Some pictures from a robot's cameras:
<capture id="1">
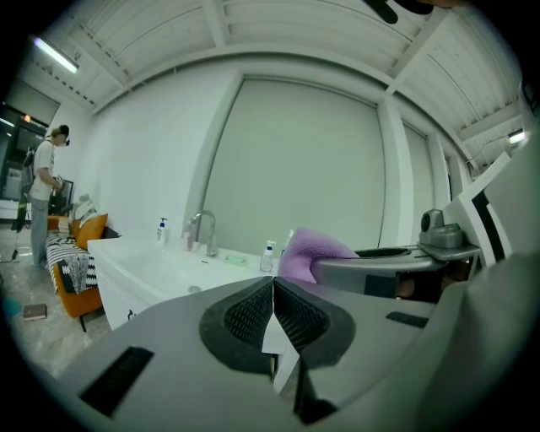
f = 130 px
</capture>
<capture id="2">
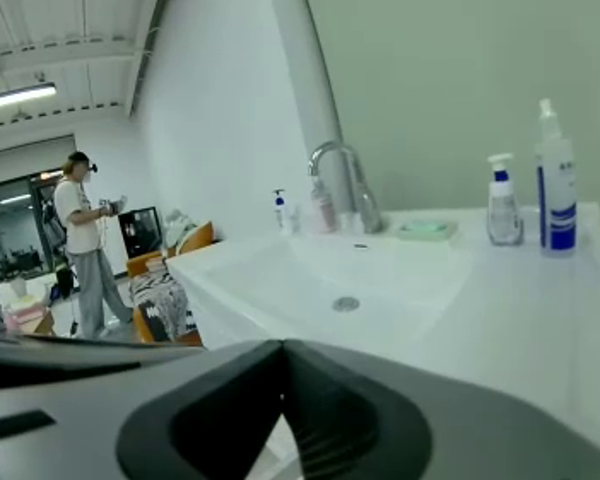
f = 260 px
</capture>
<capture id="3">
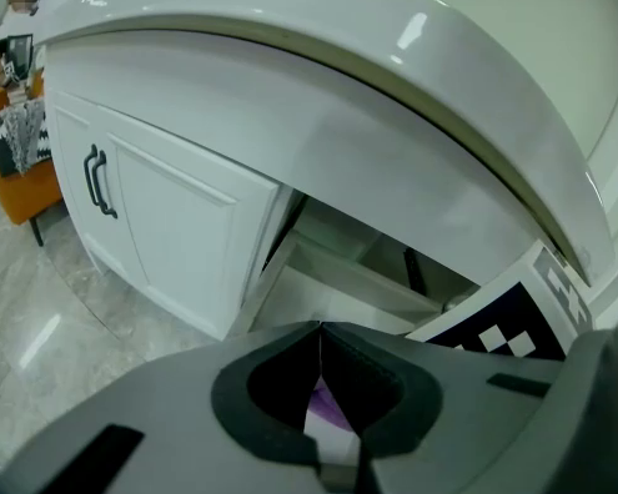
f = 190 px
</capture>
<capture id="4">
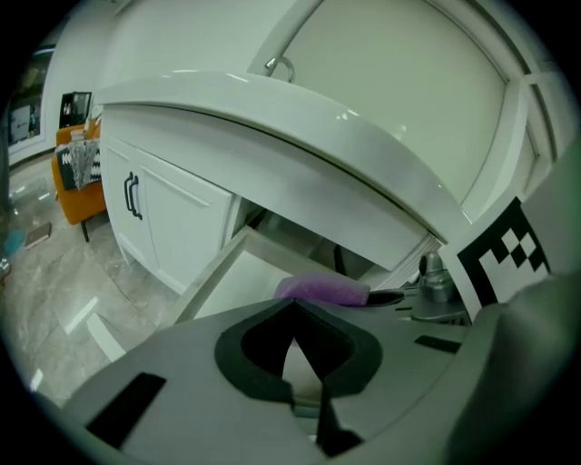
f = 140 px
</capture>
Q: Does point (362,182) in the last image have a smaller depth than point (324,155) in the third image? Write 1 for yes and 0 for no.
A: 0
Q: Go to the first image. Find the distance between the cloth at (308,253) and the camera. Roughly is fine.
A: 11 centimeters
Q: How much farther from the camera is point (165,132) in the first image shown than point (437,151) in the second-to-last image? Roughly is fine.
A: 69 centimeters
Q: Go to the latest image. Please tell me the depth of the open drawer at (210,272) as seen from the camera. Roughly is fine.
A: 16 centimeters
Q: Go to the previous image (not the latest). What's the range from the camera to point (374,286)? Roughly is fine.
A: 24 centimeters
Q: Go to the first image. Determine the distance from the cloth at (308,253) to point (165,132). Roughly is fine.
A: 137 centimeters
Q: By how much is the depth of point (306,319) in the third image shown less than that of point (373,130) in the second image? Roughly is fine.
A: 61 centimeters
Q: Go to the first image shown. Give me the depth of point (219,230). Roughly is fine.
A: 92 centimeters
